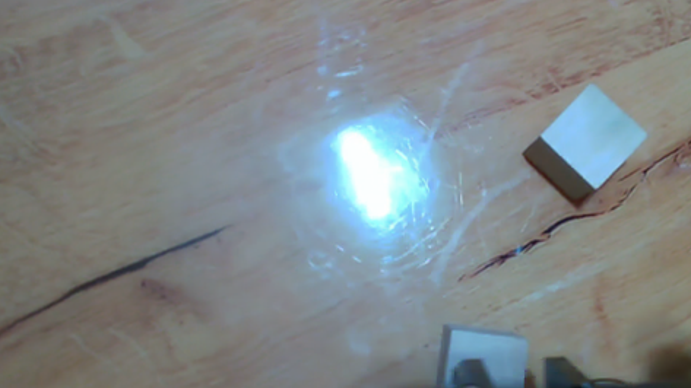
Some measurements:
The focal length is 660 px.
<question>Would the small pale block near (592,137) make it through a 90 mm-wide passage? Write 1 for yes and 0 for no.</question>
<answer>1</answer>
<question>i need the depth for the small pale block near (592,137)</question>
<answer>About 252 mm.</answer>
